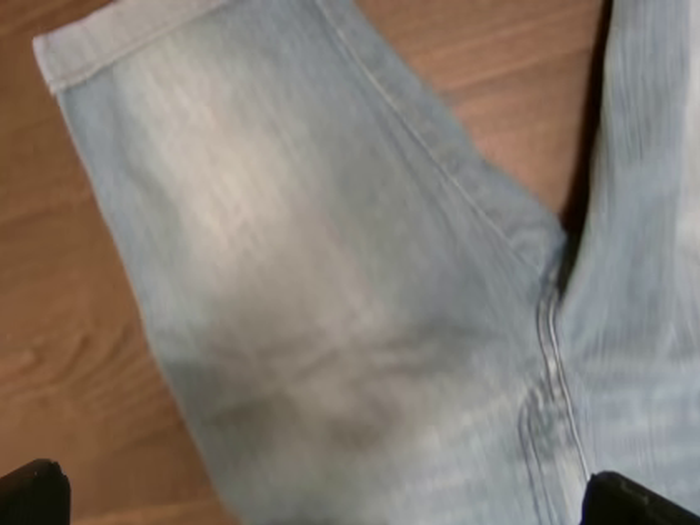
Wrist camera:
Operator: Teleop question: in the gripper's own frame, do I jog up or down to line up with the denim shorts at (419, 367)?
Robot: down
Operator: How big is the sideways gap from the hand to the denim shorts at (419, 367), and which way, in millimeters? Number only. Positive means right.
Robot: 60
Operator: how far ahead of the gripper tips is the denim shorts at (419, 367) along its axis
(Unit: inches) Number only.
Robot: 8.9
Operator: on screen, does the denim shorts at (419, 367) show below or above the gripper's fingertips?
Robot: above
